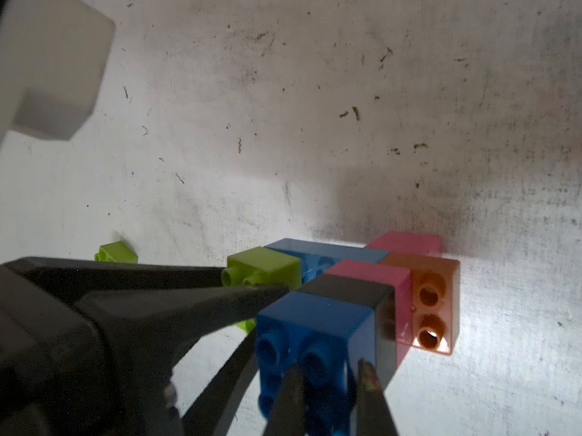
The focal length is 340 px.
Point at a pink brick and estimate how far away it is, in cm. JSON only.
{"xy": [403, 240], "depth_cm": 18.9}
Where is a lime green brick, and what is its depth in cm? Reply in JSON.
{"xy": [257, 266], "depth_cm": 16.6}
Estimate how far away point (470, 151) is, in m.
0.179
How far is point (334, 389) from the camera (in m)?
0.089
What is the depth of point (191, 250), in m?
0.288
